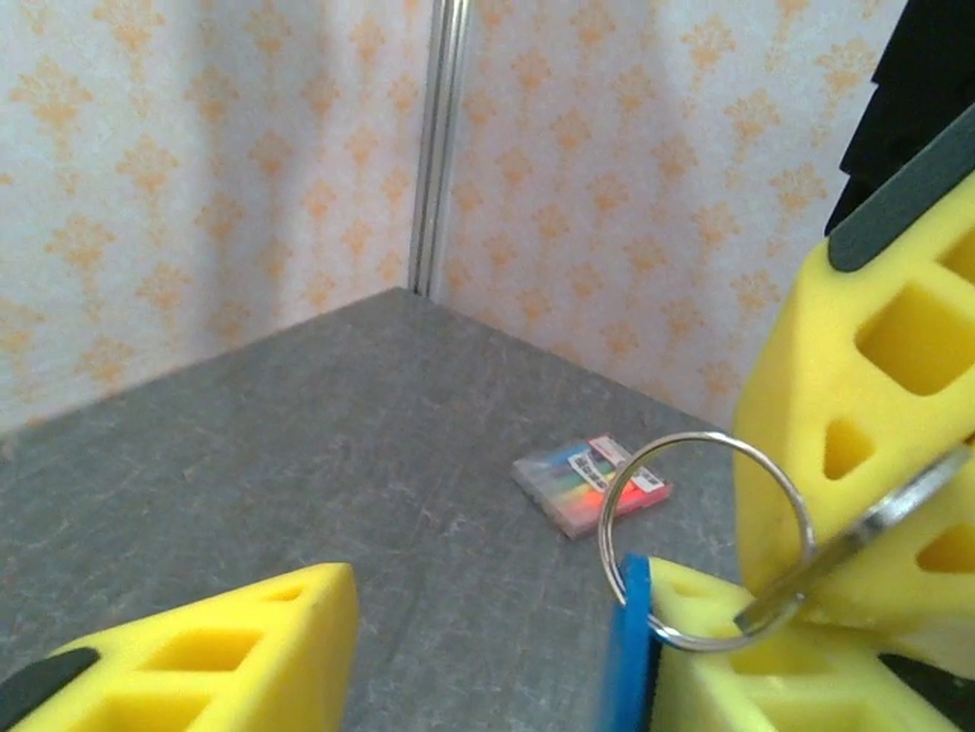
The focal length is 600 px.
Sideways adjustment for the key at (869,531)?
36 millimeters to the right or so.
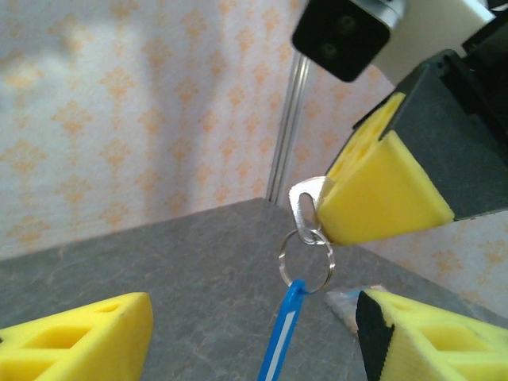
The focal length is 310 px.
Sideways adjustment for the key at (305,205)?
19 millimeters to the right or so.
